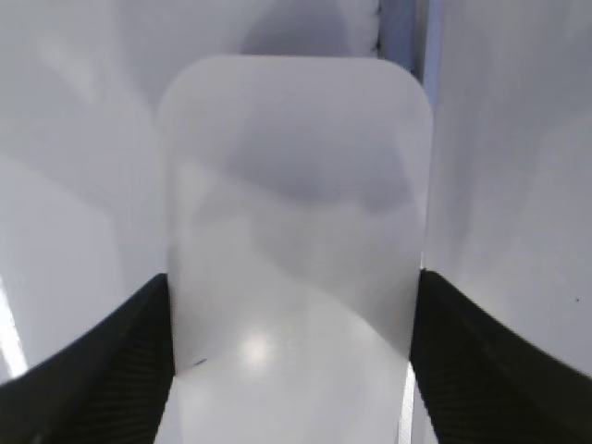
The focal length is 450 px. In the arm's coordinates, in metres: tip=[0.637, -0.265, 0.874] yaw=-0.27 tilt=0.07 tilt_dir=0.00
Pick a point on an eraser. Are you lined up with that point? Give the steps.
Eraser: pixel (294, 213)
Going straight down, the gripper lands at: (293, 300)
Error right in the image ~ 0.000 m
Error up in the image ~ 0.027 m
Image right, in the arm's axes = (cos(yaw), sin(yaw)) = (cos(-0.27), sin(-0.27)) = (0.964, -0.267)
Image up, in the arm's axes = (-sin(yaw), cos(yaw)) = (0.267, 0.964)
Move = error right * image right + error up * image up = 0.000 * (0.964, -0.267) + 0.027 * (0.267, 0.964) = (0.007, 0.026) m
New position = tip + move = (0.637, -0.265) + (0.007, 0.026) = (0.644, -0.239) m
Distance to move = sqrt(0.007**2 + 0.026**2) = 0.027 m
Lined up (within 0.02 m)? 0.027 >= 0.02, so no
